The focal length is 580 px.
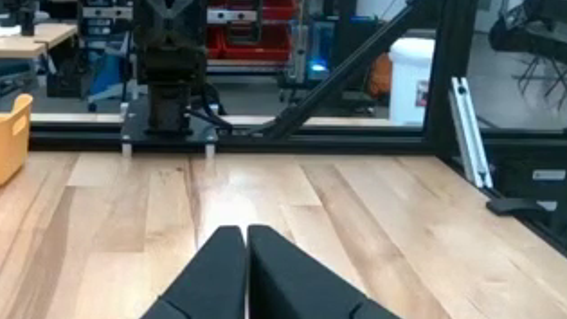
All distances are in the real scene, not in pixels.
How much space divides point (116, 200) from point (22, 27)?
1.849 m

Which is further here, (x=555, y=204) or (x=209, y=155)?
(x=555, y=204)

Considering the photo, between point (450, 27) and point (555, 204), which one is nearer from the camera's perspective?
point (450, 27)

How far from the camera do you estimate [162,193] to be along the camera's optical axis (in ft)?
2.043

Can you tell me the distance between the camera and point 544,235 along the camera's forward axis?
61.0 cm

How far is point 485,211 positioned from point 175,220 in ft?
1.075

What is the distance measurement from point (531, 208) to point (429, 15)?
272 mm

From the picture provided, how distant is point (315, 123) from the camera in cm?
86.7

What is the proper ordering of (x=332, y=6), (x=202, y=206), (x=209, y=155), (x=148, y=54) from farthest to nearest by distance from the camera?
(x=332, y=6)
(x=209, y=155)
(x=148, y=54)
(x=202, y=206)

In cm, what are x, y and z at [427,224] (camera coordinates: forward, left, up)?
(60.7, -14.0, -6.4)

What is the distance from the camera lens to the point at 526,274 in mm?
529

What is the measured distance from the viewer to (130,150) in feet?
2.392

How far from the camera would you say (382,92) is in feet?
14.092

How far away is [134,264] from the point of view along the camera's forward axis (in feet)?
1.573

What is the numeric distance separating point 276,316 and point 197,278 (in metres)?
0.013

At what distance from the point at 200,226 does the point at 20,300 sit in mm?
192

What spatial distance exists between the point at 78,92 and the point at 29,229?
162.4 cm

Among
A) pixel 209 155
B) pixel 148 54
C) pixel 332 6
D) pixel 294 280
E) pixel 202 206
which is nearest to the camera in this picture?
pixel 294 280

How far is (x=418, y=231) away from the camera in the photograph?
0.591 metres

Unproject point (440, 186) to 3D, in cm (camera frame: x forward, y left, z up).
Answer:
(71.8, -18.0, -3.2)

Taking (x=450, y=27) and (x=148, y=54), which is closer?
(x=148, y=54)

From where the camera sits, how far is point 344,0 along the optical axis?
159.46 inches

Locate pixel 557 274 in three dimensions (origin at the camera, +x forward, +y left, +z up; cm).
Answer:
(53.4, -22.9, -9.8)
